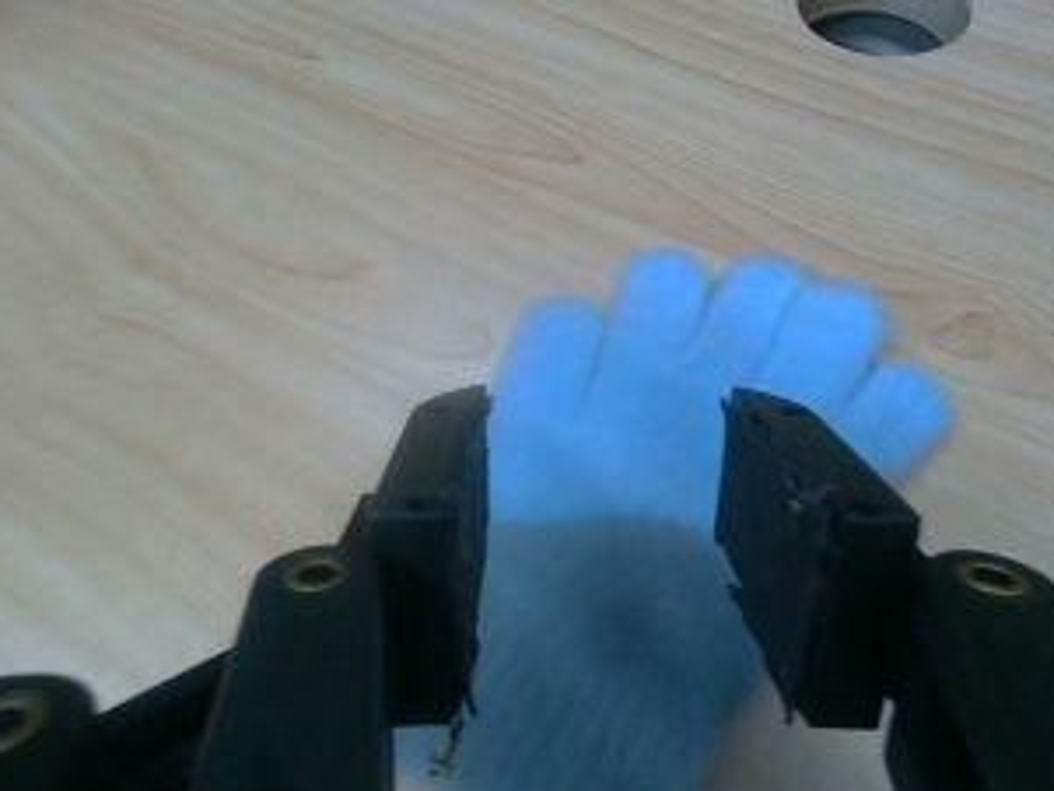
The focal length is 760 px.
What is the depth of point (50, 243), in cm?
20.7
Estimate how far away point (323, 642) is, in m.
0.06
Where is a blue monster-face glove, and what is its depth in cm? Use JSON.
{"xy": [618, 673], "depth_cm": 12.0}
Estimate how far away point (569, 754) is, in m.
0.12
